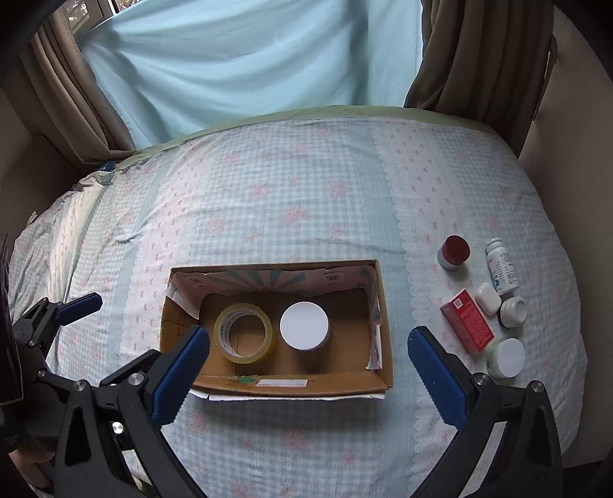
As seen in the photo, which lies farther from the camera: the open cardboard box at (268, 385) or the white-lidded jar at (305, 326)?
white-lidded jar
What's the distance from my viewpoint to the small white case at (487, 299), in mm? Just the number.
324
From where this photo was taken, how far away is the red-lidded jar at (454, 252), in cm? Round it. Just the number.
35
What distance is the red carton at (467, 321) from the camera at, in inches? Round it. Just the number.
12
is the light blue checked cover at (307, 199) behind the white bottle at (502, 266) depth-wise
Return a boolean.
True
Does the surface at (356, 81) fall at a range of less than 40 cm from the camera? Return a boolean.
False
